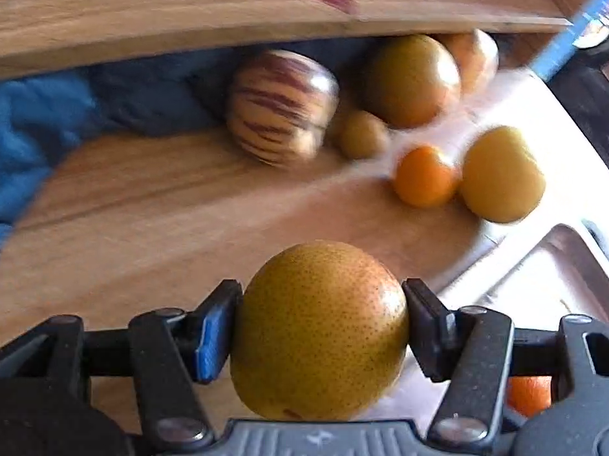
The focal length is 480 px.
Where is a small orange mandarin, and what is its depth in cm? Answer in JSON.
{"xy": [426, 179], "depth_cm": 24.5}
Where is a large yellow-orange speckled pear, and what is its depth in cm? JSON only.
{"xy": [318, 349], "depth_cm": 11.1}
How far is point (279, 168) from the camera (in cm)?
23.8
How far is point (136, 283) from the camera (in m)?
0.175
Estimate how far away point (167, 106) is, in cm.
20.7
